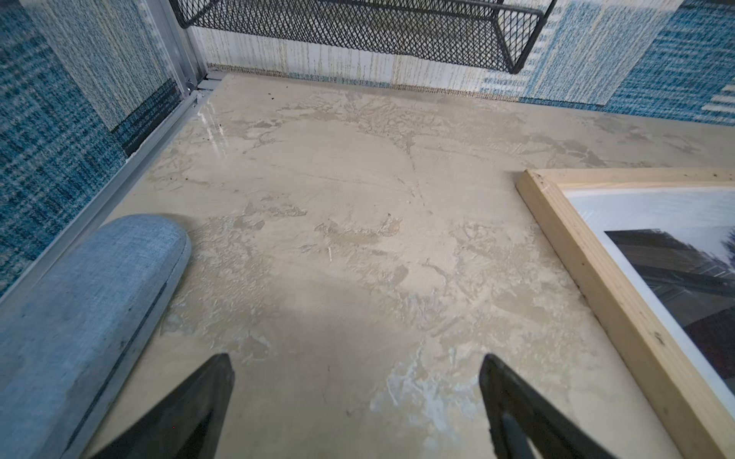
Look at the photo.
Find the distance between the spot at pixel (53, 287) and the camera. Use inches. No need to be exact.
6
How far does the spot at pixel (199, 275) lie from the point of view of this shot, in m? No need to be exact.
0.19
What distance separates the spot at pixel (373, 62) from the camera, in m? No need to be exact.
0.38
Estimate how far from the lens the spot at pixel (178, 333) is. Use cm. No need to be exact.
16
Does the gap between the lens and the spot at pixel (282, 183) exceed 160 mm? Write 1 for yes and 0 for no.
1
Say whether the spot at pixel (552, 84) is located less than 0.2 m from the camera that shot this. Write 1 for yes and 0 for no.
0
